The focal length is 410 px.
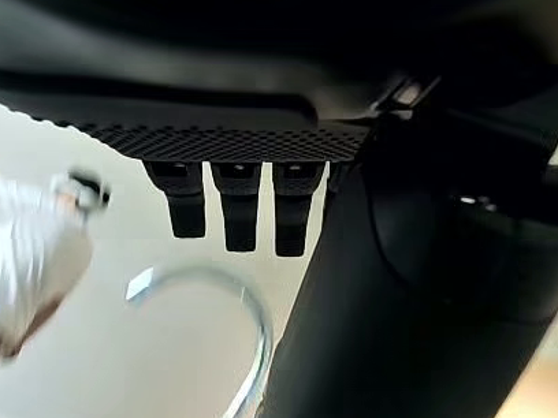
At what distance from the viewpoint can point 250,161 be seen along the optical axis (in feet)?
0.33

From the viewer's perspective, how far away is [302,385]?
0.231 feet

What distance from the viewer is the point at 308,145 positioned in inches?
3.04

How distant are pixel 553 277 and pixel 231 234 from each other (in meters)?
0.12

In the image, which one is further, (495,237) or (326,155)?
(326,155)

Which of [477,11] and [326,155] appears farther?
[326,155]

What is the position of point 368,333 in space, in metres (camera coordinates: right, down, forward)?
(0.013, 0.019, 0.061)

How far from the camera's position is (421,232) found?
2.15 inches

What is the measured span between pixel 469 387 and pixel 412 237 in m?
0.03

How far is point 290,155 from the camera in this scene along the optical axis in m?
0.08

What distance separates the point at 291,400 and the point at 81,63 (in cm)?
6.2

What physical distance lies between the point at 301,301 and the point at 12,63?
0.06 meters

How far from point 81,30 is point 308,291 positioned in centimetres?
5.0

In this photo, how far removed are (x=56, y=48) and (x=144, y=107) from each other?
13 millimetres

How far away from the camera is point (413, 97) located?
5.6 centimetres

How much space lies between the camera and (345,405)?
0.218 ft

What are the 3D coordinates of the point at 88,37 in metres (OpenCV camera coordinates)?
(-0.021, -0.019, 0.048)

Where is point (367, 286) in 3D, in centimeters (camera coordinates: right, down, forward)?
(1.3, 1.1, 6.0)

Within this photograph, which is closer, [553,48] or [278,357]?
[553,48]

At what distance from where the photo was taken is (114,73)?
0.173 ft

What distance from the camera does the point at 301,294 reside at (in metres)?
0.07
